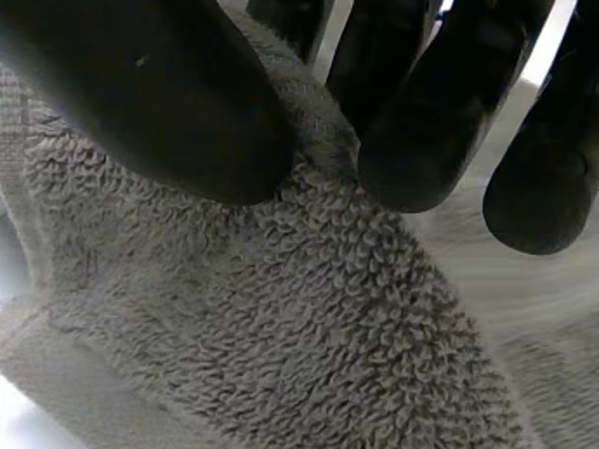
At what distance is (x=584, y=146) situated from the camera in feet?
0.355

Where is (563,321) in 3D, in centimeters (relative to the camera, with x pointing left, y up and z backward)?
(-10.5, -3.9, -26.6)

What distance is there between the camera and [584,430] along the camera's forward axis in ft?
0.753

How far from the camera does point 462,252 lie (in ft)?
0.898

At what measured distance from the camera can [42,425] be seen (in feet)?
0.572

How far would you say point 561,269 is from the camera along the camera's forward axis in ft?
0.946

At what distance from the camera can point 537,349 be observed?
25.1 centimetres

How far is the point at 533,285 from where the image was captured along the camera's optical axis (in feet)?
0.904

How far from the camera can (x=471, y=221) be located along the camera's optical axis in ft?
0.922

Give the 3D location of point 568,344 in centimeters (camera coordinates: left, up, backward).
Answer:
(-10.4, -4.6, -25.8)

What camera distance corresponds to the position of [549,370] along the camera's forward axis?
246mm

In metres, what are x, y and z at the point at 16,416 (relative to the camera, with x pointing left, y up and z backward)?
(0.072, -0.049, -0.174)
